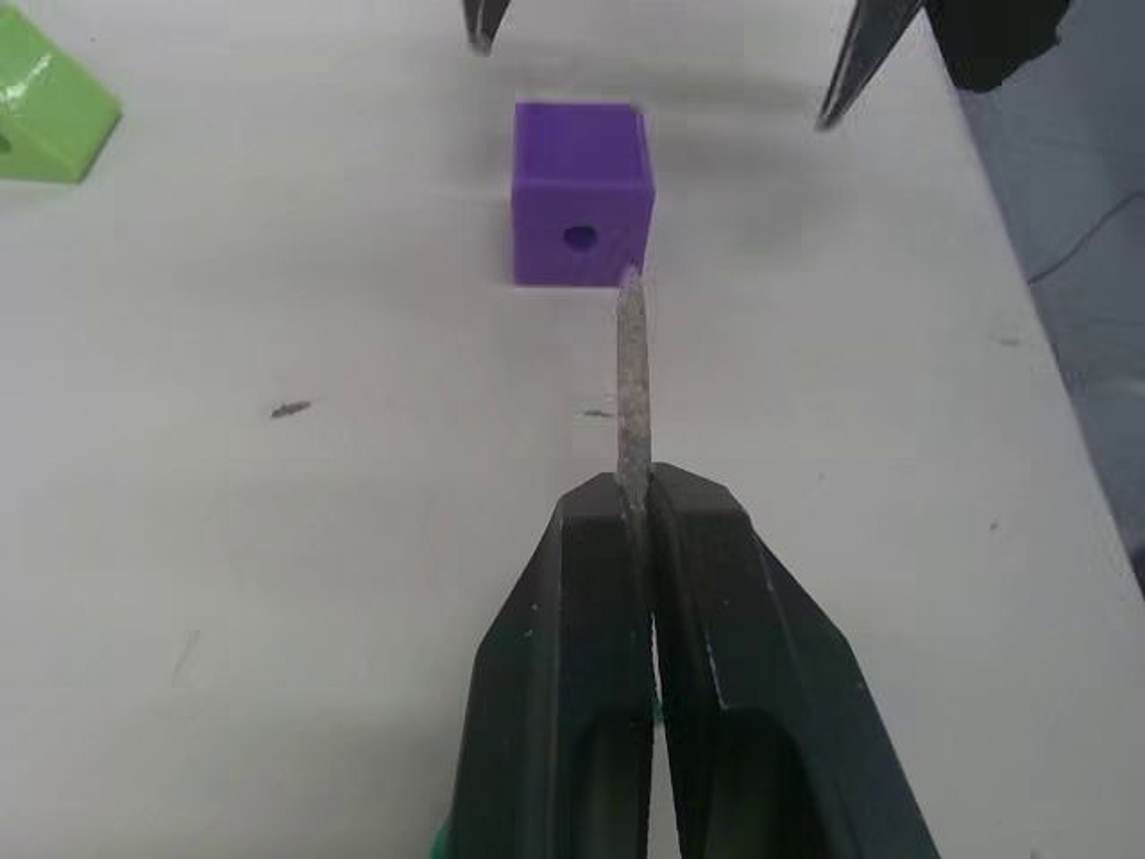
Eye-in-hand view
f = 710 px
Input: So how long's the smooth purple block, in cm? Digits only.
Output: 3.9
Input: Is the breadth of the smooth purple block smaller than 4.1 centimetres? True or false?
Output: True
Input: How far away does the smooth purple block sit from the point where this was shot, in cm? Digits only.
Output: 14.4
